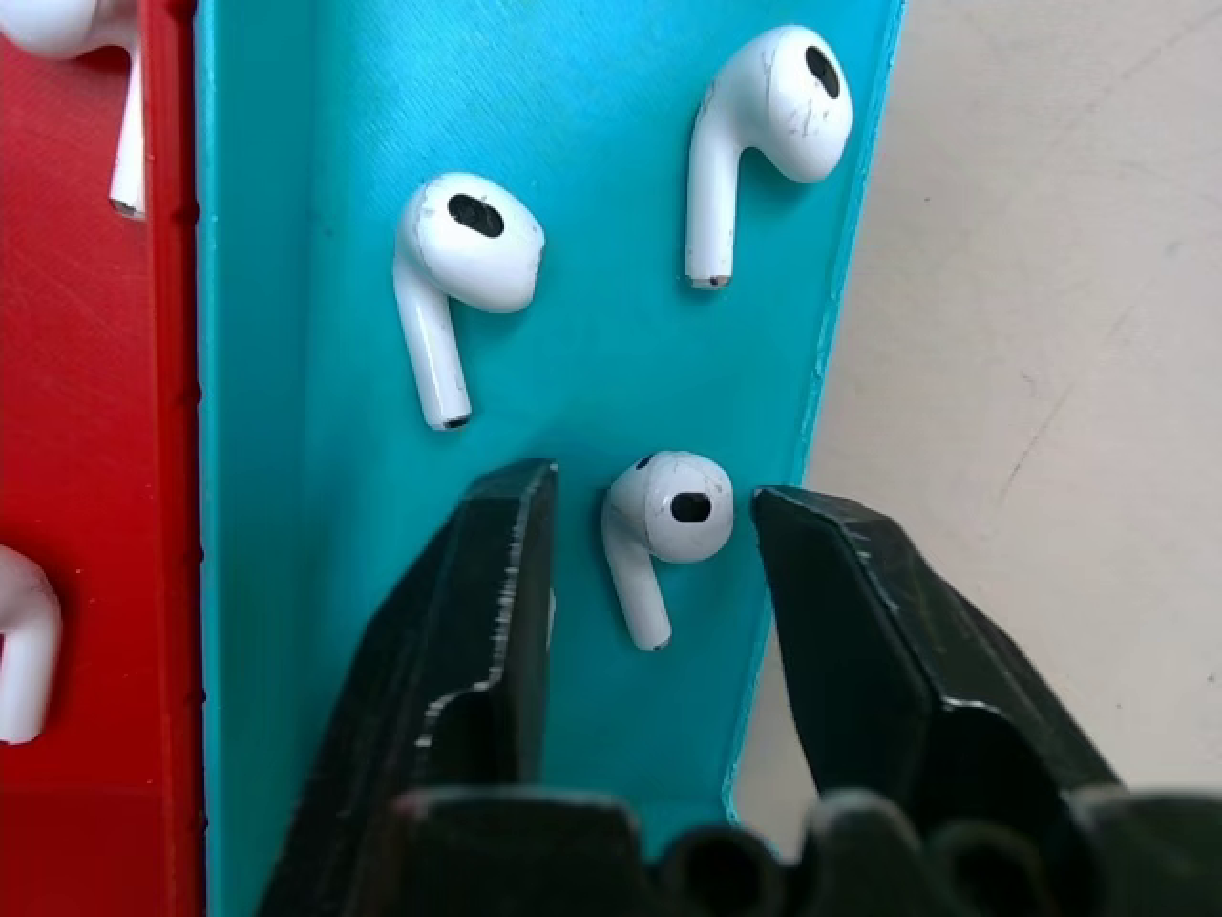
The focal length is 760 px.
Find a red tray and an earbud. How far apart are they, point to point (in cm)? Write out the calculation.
Red tray: at (100, 392), depth: about 9.6 cm
Earbud: at (468, 239), depth: about 8.7 cm
Gap in the image plane: about 5.2 cm
Depth gap = 9.6 - 8.7 = 0.9 cm
Distance = sqrt(gap in the image plane^2 + depth gap^2) = sqrt(5.2^2 + 0.9^2) = 5.3 cm
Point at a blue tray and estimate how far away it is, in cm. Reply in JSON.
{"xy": [337, 104], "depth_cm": 9.0}
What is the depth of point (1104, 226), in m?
0.112
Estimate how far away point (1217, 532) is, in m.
0.131
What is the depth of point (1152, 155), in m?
0.110
